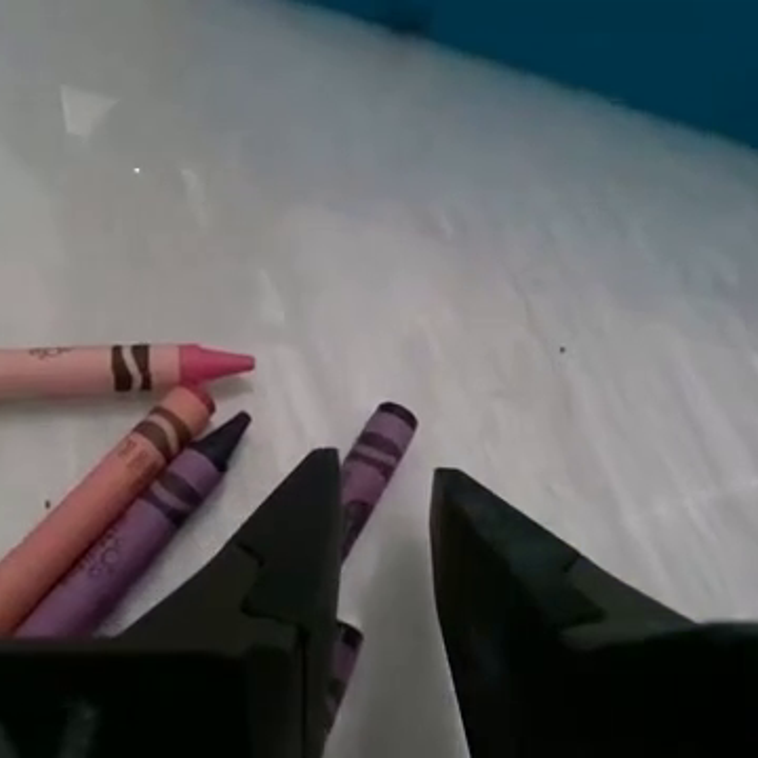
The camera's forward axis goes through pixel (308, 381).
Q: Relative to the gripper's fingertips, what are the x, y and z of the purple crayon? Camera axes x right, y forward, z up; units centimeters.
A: (-0.1, 0.5, 0.6)
